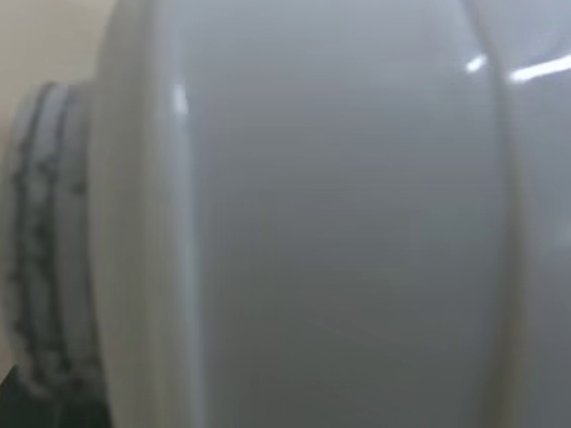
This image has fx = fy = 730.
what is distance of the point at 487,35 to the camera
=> ~2.5 inches
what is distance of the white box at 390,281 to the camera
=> ~2.1 inches
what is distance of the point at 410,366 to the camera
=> ~2.1 inches
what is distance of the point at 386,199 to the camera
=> ~2.2 inches
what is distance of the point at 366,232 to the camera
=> ~2.2 inches
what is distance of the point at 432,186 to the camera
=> ~2.2 inches
